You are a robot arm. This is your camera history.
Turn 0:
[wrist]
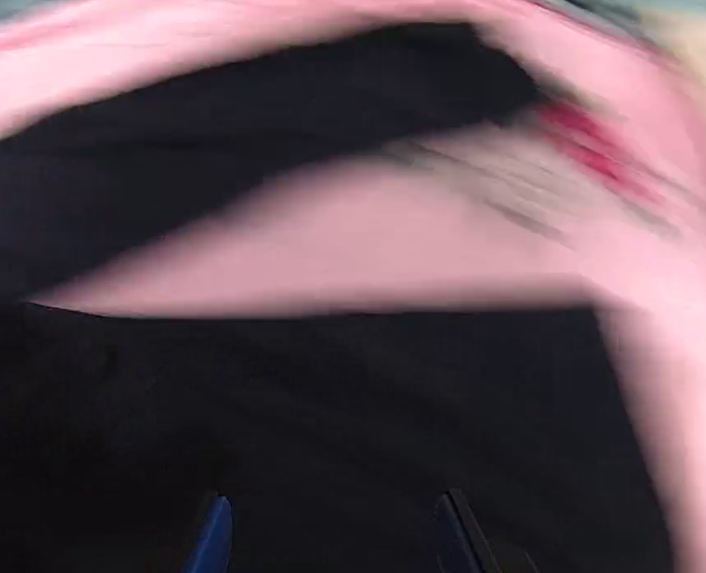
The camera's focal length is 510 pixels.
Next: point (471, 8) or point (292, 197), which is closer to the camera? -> Point (292, 197) is nearer.
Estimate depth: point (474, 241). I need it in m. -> It's roughly 0.285 m from the lens.
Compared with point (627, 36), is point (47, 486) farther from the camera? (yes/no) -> No
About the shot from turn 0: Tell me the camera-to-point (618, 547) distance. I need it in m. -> Close to 0.182 m.
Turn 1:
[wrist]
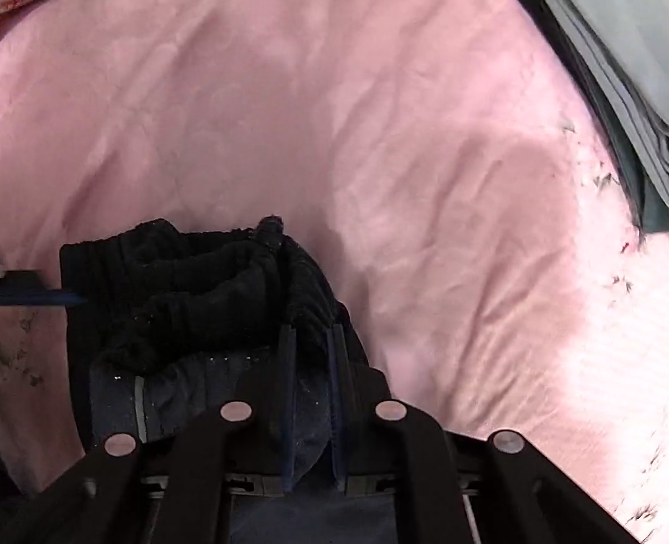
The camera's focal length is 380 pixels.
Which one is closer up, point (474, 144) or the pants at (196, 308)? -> The pants at (196, 308) is the nearer one.
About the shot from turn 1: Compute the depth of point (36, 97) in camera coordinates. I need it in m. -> Looks like 0.194 m.
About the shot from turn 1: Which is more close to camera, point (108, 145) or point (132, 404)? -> Point (132, 404) is closer.
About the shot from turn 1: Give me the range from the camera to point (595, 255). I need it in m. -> About 0.251 m.
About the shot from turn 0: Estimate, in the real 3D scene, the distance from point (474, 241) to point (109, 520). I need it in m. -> ~0.238 m
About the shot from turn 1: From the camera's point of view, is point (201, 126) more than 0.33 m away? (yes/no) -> No
